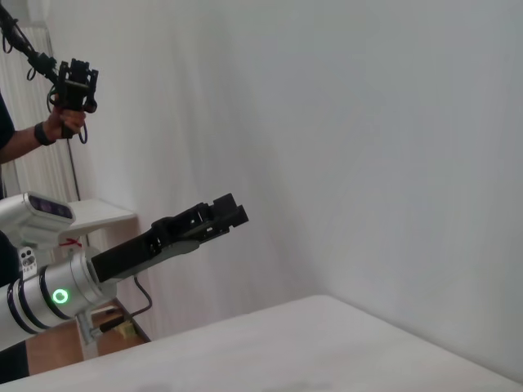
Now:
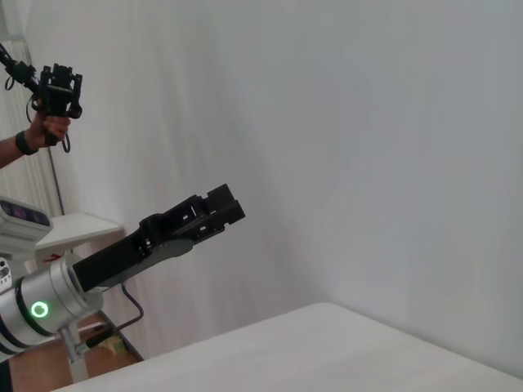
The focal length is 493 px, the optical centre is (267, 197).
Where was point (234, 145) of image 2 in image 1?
[242, 142]
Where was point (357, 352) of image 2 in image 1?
[348, 342]
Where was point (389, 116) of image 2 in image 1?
[386, 122]
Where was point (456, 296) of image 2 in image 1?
[442, 293]
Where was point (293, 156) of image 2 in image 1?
[297, 155]
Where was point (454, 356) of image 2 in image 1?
[438, 349]
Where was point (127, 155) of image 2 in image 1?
[141, 146]
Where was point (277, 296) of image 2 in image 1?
[279, 287]
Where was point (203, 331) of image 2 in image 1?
[210, 318]
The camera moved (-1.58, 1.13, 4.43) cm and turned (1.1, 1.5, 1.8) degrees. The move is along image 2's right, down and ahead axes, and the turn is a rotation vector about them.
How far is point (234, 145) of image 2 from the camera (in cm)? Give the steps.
Same point in image 1: (242, 142)
Lens distortion: small
Corrected for the turn = (242, 142) rotated by (-1.1, -1.5, -1.8) degrees = (228, 152)
Shift in y = 152 - 145 = 7 px, too small to triangulate
Estimated depth ≈ 101.3 cm
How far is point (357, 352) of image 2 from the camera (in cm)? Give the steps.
Same point in image 1: (348, 342)
Lens distortion: small
Corrected for the turn = (348, 342) rotated by (-1.1, -1.5, -1.8) degrees = (340, 349)
Shift in x = 340 - 357 = -17 px
Pixels from centre = 340 - 267 = 73 px
Depth = (focal length * move right - pixels from centre * move ahead) / shift = (493 * (-1.58) - 73 * 4.43) / (-17) = (-778.94 - 323.39) / (-17) = -1102.33 / (-17) = 64.8 cm
